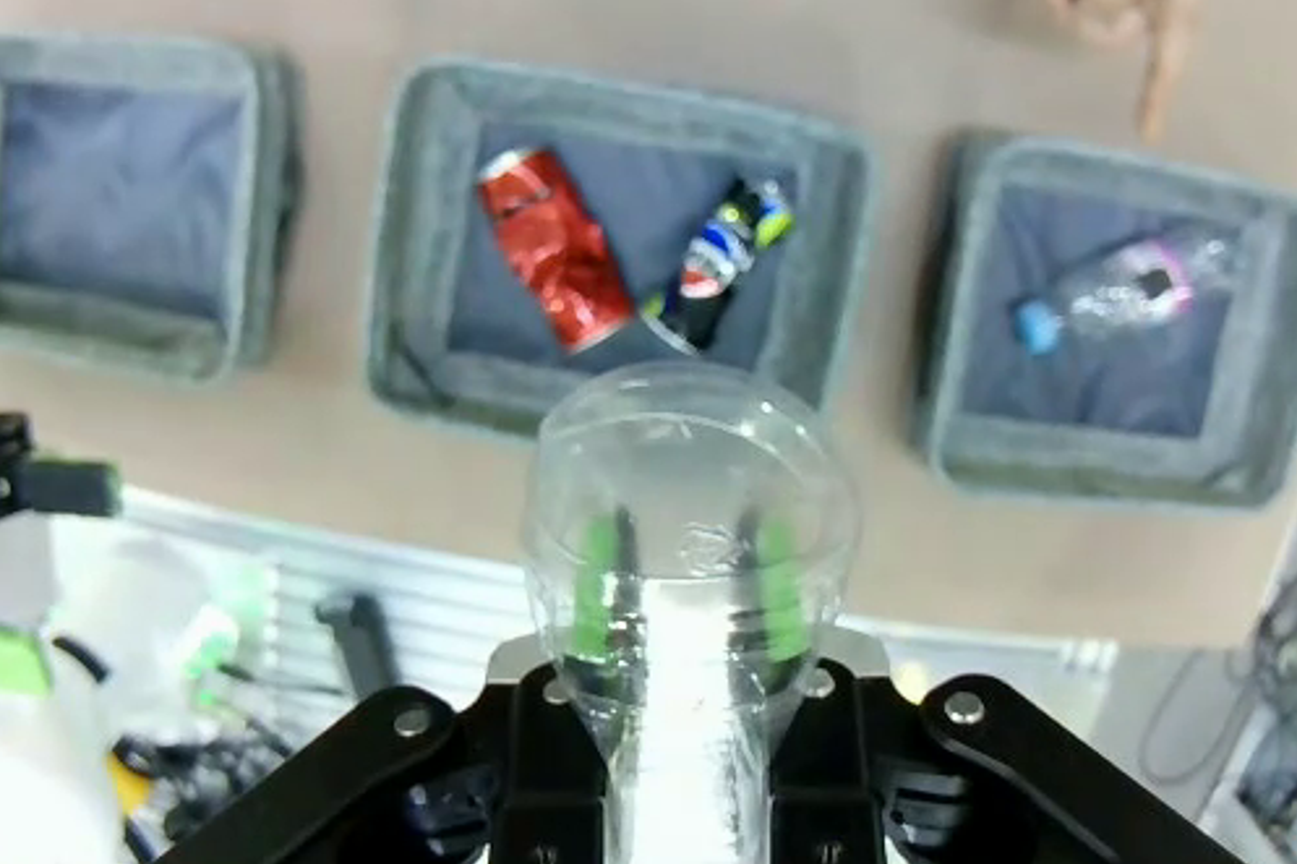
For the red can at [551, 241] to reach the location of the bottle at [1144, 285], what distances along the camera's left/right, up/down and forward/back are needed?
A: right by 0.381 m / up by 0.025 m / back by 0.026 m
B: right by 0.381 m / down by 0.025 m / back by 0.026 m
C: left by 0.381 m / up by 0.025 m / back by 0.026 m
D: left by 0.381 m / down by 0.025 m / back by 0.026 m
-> B: right by 0.381 m / down by 0.025 m / back by 0.026 m
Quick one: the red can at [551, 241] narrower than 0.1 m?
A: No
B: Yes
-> B: Yes
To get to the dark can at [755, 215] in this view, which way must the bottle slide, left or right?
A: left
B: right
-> A: left
